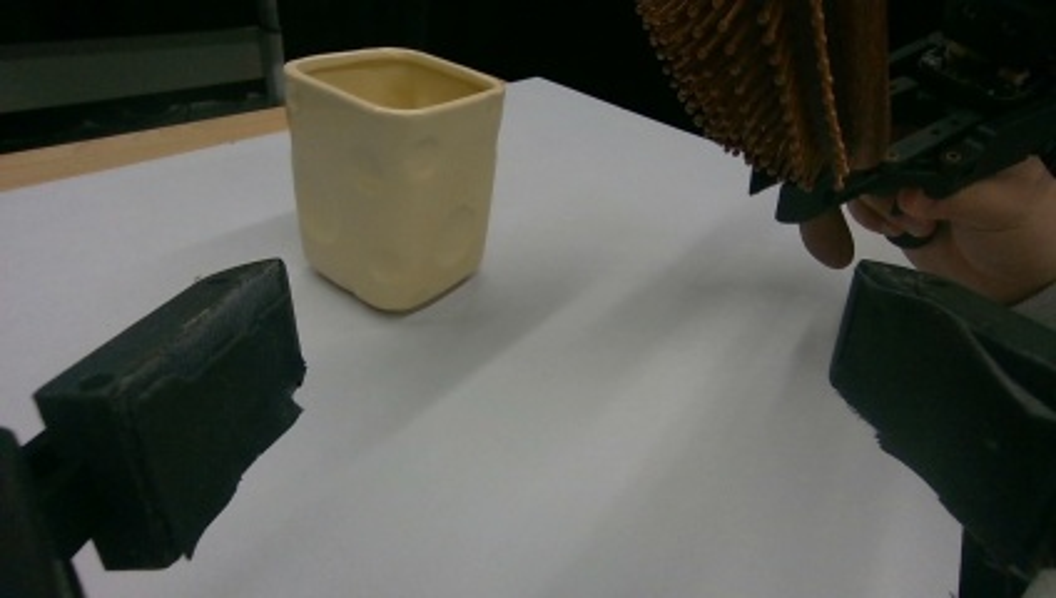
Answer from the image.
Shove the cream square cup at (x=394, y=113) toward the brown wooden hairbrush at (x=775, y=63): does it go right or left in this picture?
Right.

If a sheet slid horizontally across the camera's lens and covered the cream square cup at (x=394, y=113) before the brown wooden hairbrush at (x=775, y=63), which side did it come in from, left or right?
Left.

